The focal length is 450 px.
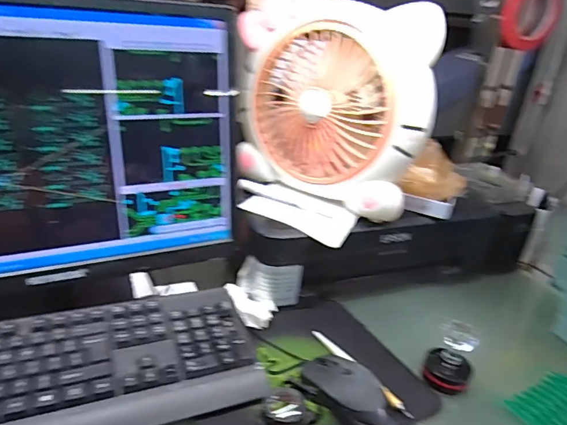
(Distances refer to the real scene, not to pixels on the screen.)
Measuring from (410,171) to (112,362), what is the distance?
492 mm

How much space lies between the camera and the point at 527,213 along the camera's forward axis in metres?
0.730

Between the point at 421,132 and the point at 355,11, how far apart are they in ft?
0.533

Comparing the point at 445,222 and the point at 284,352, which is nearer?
the point at 284,352

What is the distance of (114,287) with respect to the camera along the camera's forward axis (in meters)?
0.633

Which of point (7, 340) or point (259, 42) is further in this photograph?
point (259, 42)

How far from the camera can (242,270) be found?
58.4 centimetres

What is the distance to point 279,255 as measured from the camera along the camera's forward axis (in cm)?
56.6

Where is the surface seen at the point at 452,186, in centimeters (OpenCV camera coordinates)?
(23.8, -3.6, 63.7)

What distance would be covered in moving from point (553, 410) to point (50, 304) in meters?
0.628

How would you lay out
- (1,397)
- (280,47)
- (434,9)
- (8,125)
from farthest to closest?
(280,47), (434,9), (8,125), (1,397)

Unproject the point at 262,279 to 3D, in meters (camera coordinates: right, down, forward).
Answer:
(-0.028, 0.088, 0.577)

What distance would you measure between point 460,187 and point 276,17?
13.25 inches

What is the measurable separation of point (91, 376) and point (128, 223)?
0.174 metres

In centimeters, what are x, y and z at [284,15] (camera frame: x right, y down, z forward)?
(0.0, -24.3, 56.7)

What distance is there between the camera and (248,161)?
25.68 inches

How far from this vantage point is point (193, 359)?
45.5 centimetres

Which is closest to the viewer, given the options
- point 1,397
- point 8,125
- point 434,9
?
point 1,397

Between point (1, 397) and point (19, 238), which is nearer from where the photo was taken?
point (1, 397)

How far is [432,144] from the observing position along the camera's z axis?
0.666 metres

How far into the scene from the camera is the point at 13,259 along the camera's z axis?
47.7 centimetres

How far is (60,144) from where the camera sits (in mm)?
462

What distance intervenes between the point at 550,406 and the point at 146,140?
728mm
